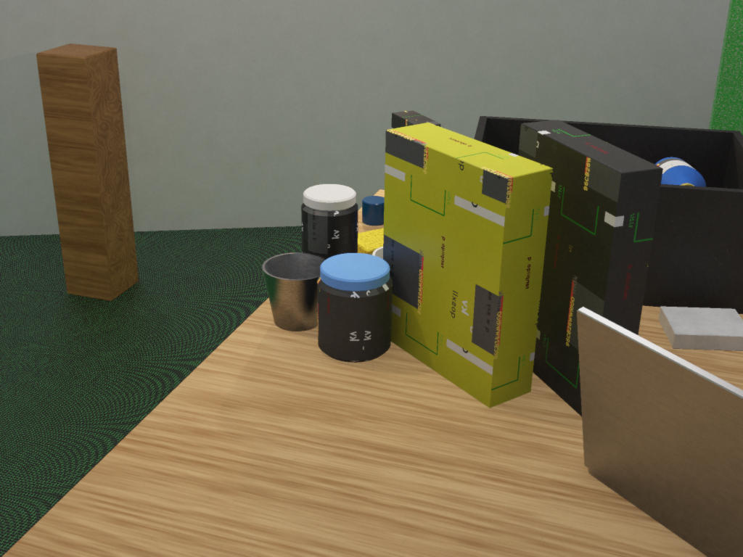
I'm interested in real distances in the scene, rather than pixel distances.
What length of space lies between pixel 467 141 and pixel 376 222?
500mm

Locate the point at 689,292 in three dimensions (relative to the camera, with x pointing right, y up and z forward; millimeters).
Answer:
(425, -19, 1268)

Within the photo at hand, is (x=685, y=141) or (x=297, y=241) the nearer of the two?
(x=685, y=141)

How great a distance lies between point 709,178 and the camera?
1.49 metres

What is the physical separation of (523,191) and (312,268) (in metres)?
0.37

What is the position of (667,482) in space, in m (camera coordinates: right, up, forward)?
(0.261, -0.180, 0.834)

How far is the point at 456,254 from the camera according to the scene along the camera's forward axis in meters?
1.03

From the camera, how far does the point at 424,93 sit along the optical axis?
382.6cm

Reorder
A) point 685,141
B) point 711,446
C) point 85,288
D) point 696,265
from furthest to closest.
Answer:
point 85,288 > point 685,141 > point 696,265 > point 711,446

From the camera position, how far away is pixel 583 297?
99.5 cm

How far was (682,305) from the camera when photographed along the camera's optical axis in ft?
4.19

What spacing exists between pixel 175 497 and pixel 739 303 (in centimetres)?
78.7

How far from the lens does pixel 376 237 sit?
142.8 cm

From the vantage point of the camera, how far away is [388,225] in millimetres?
1127

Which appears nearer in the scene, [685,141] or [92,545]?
[92,545]

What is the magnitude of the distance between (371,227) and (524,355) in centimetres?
54.1

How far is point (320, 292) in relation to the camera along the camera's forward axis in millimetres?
1116

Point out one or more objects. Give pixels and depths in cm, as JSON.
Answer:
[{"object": "box", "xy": [702, 328], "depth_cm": 118.3}]
